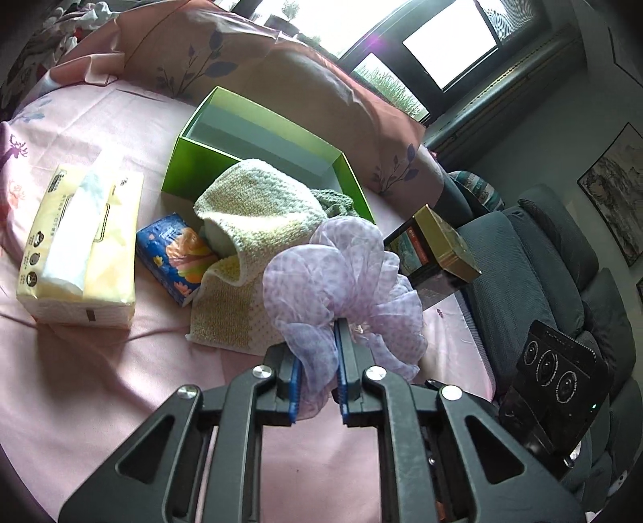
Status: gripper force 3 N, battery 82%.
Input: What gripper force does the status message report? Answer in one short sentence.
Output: The reported gripper force is 3 N.
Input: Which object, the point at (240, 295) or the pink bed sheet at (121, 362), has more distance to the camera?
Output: the point at (240, 295)
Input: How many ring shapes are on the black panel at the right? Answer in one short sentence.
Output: There are three rings on the black panel.
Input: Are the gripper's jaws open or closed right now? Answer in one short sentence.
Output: The gripper is partly open, with a gap between its jaws.
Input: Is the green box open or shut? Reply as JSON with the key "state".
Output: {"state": "open"}
